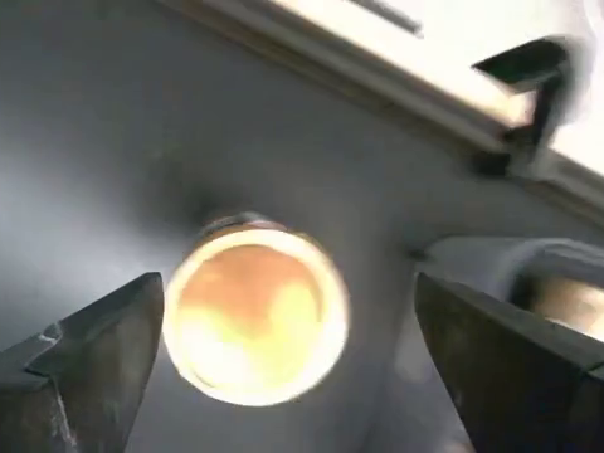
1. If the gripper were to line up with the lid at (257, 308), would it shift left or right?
left
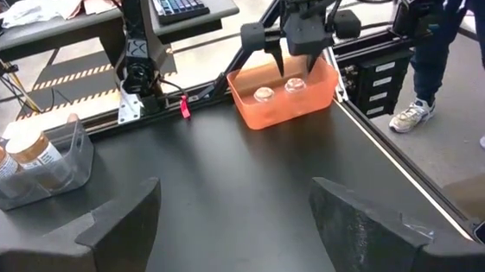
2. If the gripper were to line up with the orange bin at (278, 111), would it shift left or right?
right
